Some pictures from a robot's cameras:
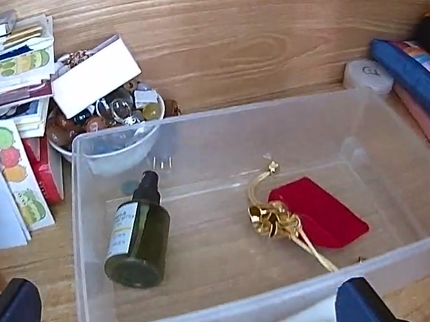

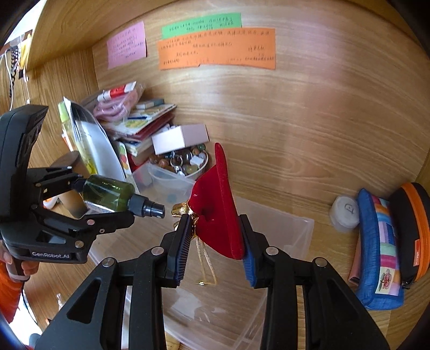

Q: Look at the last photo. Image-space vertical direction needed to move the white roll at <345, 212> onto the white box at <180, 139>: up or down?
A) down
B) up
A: B
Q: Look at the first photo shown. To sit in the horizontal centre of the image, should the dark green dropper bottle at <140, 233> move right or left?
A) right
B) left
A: A
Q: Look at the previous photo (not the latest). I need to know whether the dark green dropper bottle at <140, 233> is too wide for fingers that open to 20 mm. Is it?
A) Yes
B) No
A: A
